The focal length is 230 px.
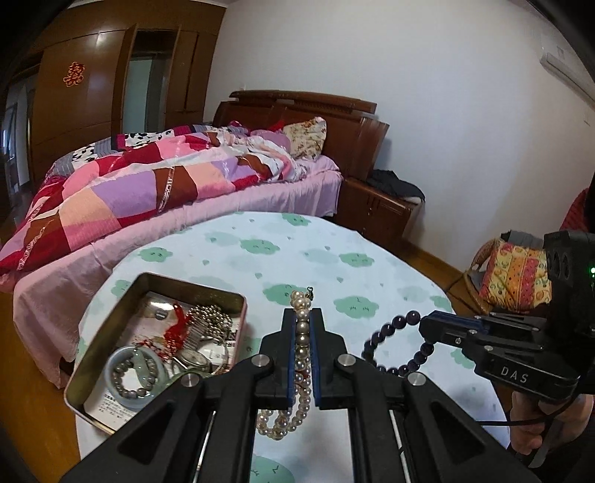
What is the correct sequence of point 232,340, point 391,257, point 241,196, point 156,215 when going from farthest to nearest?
point 241,196
point 156,215
point 391,257
point 232,340

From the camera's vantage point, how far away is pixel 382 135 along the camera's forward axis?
4.592 ft

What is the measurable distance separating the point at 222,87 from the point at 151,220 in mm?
2803

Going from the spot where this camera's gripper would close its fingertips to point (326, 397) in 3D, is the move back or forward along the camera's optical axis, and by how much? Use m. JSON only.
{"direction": "back", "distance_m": 0.066}

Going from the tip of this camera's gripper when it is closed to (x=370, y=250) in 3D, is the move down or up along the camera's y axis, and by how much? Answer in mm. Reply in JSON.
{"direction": "up", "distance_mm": 46}

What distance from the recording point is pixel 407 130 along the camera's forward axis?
4.584 ft

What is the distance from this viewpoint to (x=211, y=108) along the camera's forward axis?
8.621 ft

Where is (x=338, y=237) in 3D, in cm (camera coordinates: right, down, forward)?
(8.1, -3.8, 47.8)

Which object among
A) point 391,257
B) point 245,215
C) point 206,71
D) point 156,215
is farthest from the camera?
point 206,71

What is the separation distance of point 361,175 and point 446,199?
0.68 meters

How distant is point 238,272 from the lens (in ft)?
1.14

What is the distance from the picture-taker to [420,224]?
1.63m

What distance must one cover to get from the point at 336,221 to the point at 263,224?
124.9 centimetres

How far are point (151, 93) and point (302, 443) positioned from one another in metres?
4.05

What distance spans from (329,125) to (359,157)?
14.36 inches

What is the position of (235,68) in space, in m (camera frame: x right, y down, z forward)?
(-0.832, -2.420, 2.112)

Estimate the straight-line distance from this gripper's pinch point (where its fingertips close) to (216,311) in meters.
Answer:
0.17

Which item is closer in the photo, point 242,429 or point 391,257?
point 242,429

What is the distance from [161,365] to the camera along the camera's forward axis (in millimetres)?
181

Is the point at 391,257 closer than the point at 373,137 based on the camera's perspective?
Yes

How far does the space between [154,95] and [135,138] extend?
1757 millimetres

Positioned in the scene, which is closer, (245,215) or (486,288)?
(245,215)

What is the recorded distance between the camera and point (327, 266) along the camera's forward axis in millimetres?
400

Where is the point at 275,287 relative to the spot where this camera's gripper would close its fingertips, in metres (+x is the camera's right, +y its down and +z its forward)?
(-0.037, 0.012, 0.209)

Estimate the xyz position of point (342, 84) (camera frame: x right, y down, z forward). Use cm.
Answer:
(36.1, -146.6, 152.6)

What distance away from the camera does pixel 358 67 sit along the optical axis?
1.37 meters

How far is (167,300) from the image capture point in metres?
0.26
